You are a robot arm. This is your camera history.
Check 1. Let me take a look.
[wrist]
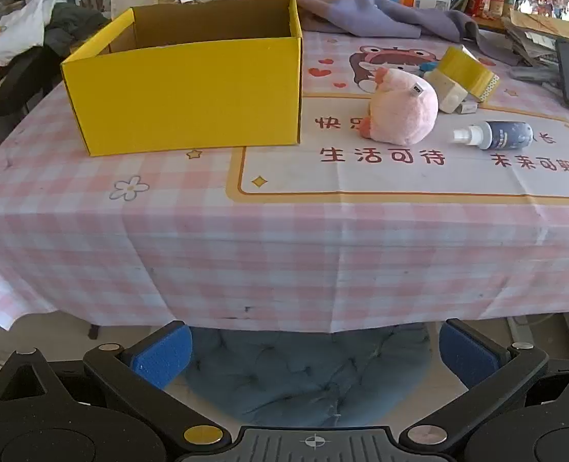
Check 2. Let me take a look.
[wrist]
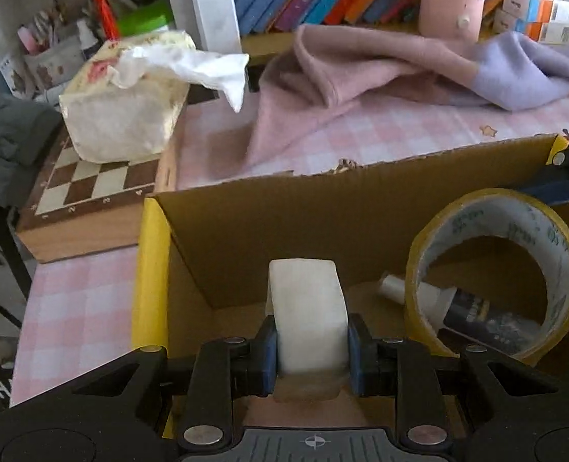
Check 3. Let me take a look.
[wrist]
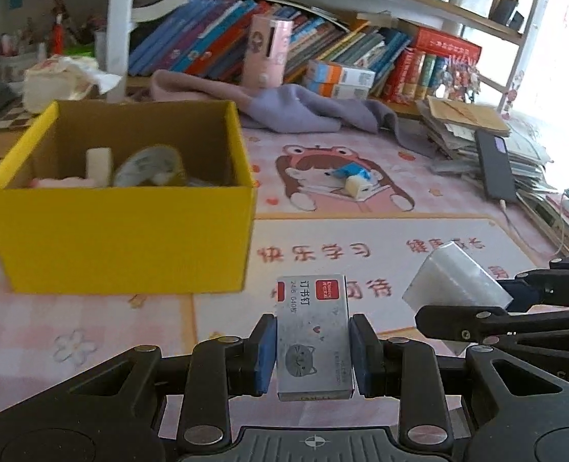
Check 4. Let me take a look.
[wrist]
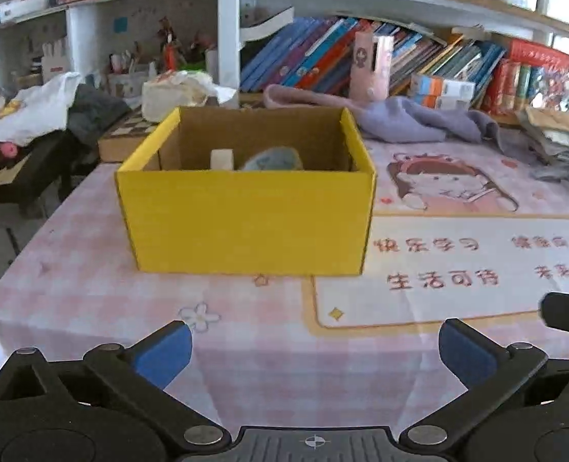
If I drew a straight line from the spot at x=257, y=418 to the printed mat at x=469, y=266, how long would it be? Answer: 0.294m
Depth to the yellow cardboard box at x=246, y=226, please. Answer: 0.353m
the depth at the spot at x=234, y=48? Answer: 0.717m
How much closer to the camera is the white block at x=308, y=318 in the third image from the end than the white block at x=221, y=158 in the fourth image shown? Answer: 0.367m
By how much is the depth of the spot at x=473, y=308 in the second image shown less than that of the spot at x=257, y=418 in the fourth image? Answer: 0.166m
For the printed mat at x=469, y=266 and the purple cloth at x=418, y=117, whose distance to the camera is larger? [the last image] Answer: the purple cloth
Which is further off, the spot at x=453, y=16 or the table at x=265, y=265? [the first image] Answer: the spot at x=453, y=16
